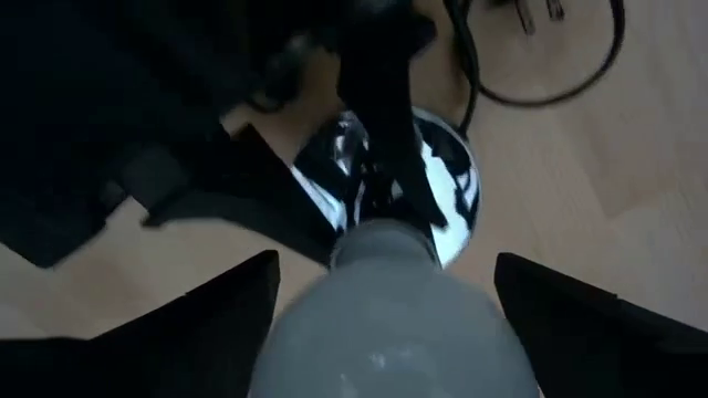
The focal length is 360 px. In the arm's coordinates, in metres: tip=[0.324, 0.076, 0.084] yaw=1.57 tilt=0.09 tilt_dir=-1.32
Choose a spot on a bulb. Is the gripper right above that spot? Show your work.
Bulb: pixel (381, 325)
Where the gripper would land: (390, 262)
Offset right in the picture ≈ -0.003 m
Offset up in the picture ≈ 0.009 m (measured in the arm's xy plane; from this camera angle, the point appears below the landing spot)
Picture right, in the arm's axes = (cos(yaw), sin(yaw)) = (cos(1.57), sin(1.57)) = (0.001, 1.000)
Picture up, in the arm's axes = (-sin(yaw), cos(yaw)) = (-1.000, 0.001)
Move = offset right × picture right + offset up × picture up = -0.003 × (0.001, 1.000) + 0.009 × (-1.000, 0.001) = (-0.009, -0.003) m
Target = tip + move = (0.324, 0.076) + (-0.009, -0.003) = (0.315, 0.073) m
Distance to move = √((-0.009)² + (-0.003)²) = 0.009 m
Lined up (within 0.02 m)? 0.009 < 0.02, so yes
